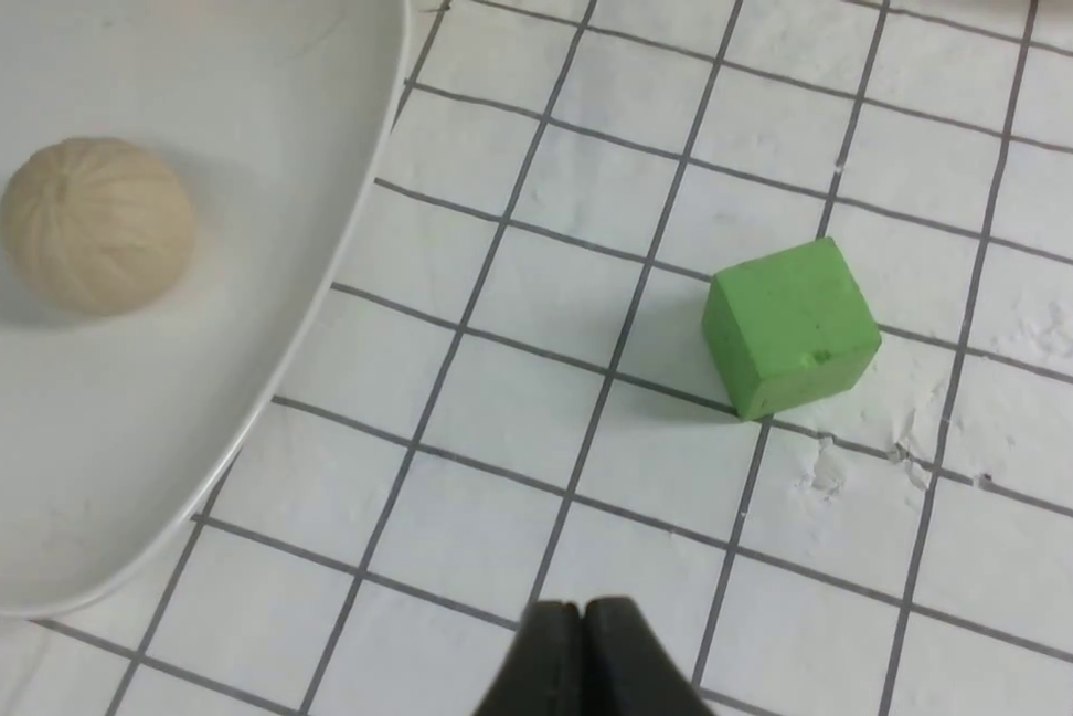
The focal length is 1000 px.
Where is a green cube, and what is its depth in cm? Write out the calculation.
Pixel: (787, 322)
Endpoints: (713, 354), (865, 303)
Apparent size = √((865 − 713)² + (354 − 303)²) = 160 px
True size ≈ 4.5 cm
Depth = focal length × true size / apparent size = 1000 × 4.5 / 160 = 28.1 cm
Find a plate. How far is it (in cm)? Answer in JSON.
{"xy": [27, 429], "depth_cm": 28.5}
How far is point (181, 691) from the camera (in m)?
0.269
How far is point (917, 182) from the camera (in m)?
0.323
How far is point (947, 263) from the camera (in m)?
0.311
